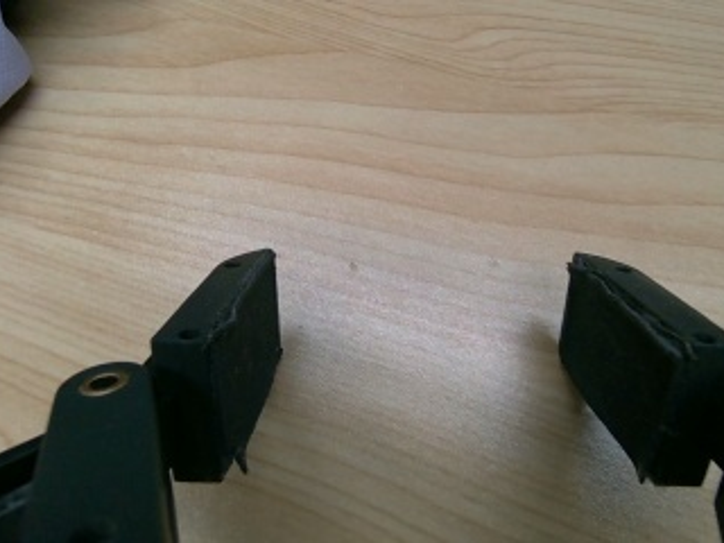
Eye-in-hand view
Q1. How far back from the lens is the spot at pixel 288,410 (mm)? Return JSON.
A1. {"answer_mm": 101}

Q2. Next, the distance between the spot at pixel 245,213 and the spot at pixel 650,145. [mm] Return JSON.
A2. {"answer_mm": 111}

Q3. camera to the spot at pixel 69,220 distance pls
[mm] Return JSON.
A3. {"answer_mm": 125}

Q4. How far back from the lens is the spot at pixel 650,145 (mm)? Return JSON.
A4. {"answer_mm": 132}

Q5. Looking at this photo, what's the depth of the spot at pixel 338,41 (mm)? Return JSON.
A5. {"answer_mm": 156}

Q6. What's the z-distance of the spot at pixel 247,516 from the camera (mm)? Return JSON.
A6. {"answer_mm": 92}

